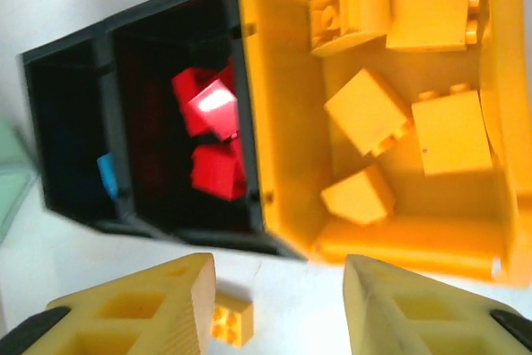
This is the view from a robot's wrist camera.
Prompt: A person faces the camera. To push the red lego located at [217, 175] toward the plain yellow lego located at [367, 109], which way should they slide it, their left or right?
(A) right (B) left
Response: (B) left

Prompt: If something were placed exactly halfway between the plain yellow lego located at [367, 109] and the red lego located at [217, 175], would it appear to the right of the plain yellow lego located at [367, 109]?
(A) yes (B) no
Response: (B) no

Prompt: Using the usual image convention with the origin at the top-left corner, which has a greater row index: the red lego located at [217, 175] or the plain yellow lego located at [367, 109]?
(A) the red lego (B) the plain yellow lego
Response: (A) the red lego

